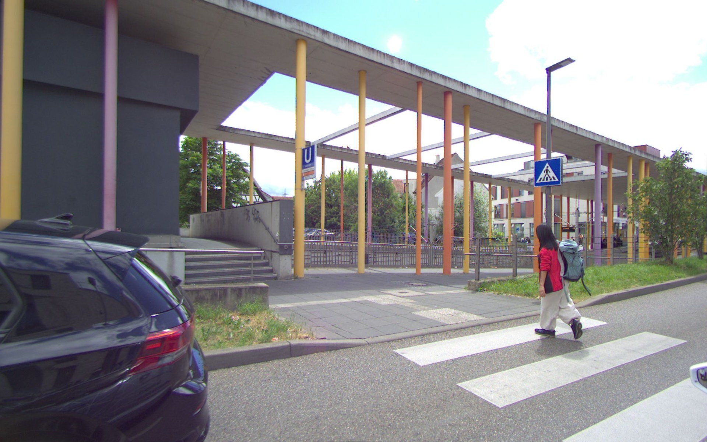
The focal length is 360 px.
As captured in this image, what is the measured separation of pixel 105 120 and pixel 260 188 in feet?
215

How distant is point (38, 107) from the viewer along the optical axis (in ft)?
25.2

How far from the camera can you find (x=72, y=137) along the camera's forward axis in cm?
796

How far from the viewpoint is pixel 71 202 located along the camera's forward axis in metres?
7.97

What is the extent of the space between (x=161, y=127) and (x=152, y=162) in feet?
2.85

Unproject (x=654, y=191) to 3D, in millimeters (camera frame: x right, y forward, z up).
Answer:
(10786, 13088, 1106)

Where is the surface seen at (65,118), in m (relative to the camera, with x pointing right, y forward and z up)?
(-6.32, 7.89, 2.20)

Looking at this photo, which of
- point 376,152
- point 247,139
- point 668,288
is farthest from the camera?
point 376,152

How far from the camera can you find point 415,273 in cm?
1187

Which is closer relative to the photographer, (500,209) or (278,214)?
(278,214)

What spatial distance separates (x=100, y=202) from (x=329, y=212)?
118ft

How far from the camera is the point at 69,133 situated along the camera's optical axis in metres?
7.94

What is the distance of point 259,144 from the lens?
2261 cm

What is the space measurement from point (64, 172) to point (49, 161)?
1.01 ft

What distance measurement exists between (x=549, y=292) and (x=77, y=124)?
9731mm

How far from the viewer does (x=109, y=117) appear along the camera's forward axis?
7.82 metres

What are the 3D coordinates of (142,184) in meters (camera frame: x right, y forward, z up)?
(-5.14, 8.72, 0.91)

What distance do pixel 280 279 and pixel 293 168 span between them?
2.86 meters

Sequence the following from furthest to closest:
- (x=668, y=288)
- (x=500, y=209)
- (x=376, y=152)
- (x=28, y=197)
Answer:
(x=500, y=209)
(x=376, y=152)
(x=668, y=288)
(x=28, y=197)

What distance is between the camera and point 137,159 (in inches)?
340

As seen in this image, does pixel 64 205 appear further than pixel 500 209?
No

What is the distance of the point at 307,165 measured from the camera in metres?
9.26

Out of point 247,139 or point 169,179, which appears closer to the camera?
point 169,179
